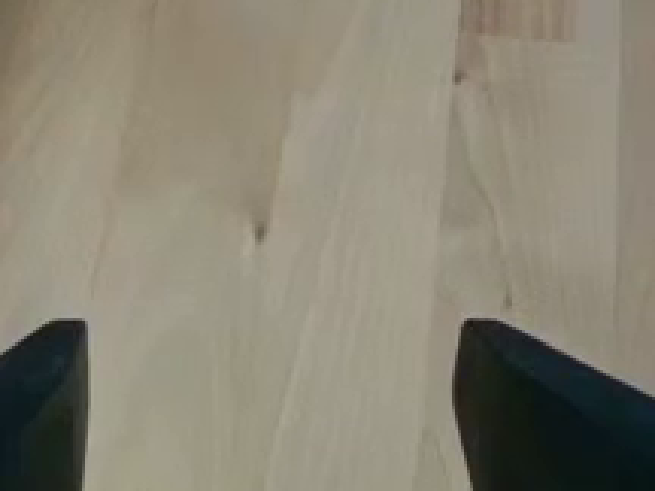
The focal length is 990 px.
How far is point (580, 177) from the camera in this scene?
292 millimetres

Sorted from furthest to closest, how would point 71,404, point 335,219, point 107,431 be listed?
point 335,219 → point 107,431 → point 71,404

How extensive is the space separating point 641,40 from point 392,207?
0.303 ft

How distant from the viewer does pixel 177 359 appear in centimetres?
27.0

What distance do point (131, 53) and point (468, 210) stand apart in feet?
0.373

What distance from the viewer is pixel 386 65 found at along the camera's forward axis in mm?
303

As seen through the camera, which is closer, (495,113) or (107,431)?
(107,431)

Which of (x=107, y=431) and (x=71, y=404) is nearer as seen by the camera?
(x=71, y=404)

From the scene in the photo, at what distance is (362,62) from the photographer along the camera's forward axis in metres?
0.303

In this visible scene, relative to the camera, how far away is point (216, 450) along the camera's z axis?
0.262m

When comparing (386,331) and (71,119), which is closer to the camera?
(386,331)

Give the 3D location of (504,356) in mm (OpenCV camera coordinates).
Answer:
(16, 10, 97)

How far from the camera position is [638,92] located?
30.1 cm

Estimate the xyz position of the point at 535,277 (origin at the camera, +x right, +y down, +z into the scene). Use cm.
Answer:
(5.5, 0.8, 28.1)

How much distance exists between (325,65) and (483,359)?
0.699ft

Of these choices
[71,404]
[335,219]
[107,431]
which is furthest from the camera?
[335,219]

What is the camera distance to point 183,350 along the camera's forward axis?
0.271 meters

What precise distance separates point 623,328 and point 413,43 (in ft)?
0.337

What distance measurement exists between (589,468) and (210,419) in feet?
0.634

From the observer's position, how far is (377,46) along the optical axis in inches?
12.00

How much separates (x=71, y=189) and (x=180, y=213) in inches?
1.35

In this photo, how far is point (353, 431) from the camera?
0.265m

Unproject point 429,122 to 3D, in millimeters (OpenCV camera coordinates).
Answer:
(29, -36, 297)
